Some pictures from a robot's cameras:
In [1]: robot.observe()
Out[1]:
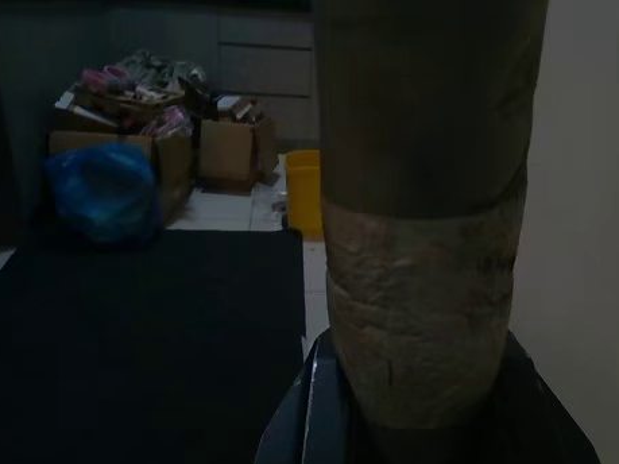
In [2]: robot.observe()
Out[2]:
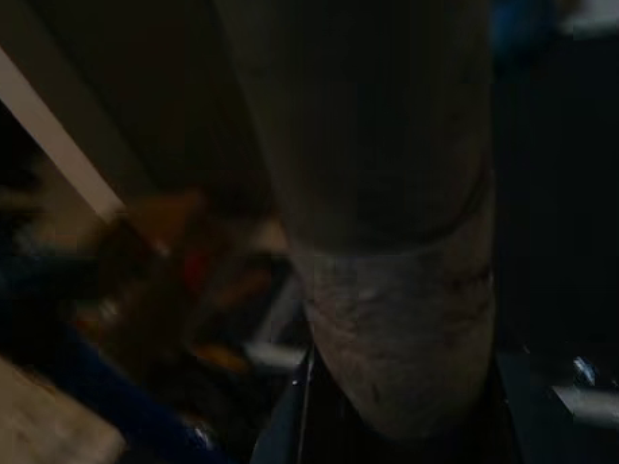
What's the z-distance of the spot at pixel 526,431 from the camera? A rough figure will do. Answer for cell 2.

It's about 6cm away.

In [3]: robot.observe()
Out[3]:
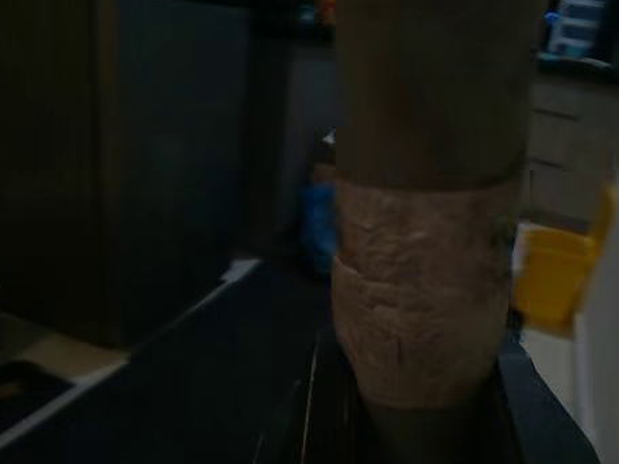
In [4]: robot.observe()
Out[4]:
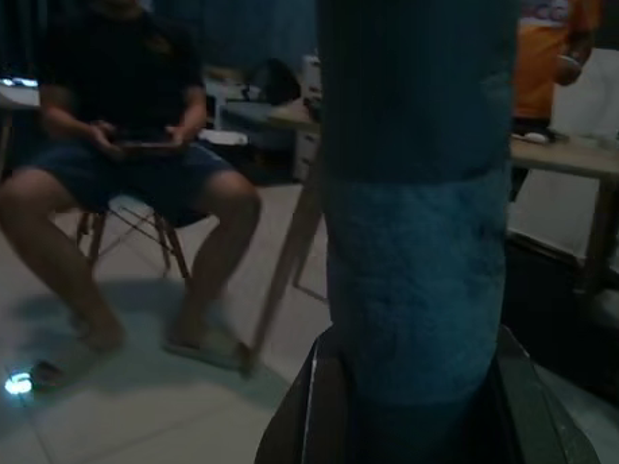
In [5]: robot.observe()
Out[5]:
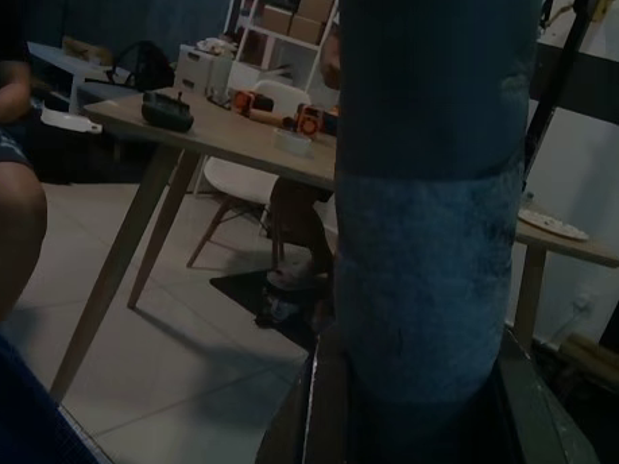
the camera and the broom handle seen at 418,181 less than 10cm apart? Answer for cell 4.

yes

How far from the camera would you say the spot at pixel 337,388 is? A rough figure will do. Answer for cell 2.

Approximately 7cm.

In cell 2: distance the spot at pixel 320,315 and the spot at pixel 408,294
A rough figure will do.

It's about 1cm.

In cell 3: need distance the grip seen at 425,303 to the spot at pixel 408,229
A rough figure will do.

1cm

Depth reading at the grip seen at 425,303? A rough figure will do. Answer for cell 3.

Estimated at 6cm.

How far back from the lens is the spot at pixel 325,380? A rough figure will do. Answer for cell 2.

Around 7cm.

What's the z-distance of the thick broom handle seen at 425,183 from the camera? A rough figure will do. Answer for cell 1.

6cm from the camera.

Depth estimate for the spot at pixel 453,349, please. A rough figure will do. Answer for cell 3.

Maybe 7cm.

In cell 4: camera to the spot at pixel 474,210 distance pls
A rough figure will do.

Roughly 7cm from the viewpoint.

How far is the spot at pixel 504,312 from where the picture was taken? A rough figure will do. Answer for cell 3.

7cm.

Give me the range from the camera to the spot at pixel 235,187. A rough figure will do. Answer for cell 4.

135cm from the camera.

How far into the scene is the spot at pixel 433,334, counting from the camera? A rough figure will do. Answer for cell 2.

6cm from the camera.

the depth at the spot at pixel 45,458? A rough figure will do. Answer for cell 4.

It's roughly 110cm from the lens.

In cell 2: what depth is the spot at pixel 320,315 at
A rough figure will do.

I'd say 7cm.

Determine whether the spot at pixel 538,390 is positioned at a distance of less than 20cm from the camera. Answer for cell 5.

yes

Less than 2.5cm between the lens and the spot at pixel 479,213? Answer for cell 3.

no

